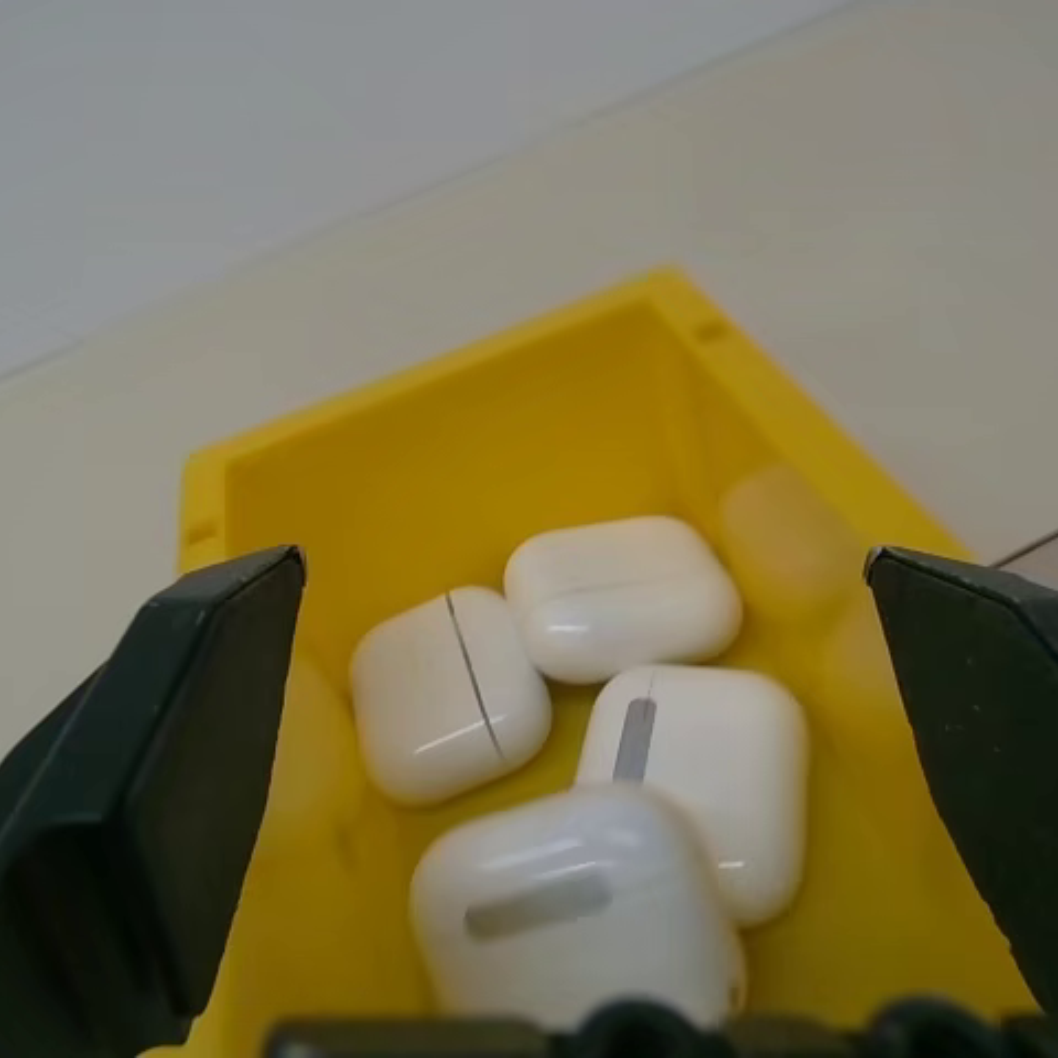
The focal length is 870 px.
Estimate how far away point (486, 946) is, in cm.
13.8
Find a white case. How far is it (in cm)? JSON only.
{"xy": [710, 737], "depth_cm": 16.2}
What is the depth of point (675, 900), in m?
0.137
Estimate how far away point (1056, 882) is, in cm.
6.9
